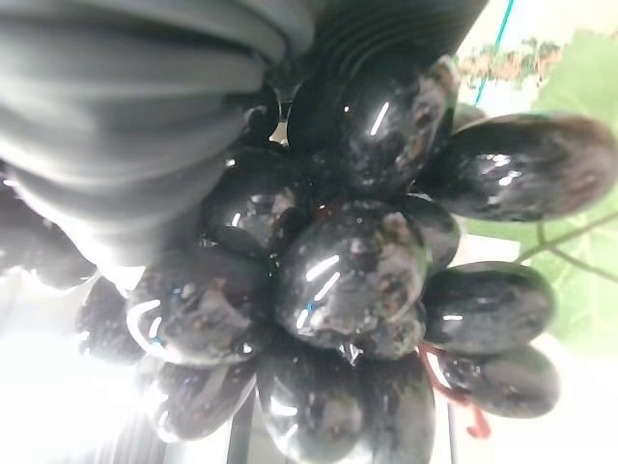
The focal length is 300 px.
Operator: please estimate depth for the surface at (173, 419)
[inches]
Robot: About 3.1 in.
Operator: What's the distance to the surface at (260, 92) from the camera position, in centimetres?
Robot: It's about 8.3 cm away.
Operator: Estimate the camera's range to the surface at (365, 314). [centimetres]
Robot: I'd estimate 6.5 cm.
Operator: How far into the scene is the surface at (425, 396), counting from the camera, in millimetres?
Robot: Maybe 79 mm.
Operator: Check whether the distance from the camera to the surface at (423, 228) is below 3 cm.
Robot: No
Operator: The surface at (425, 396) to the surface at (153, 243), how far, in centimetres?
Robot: Approximately 7.7 cm.
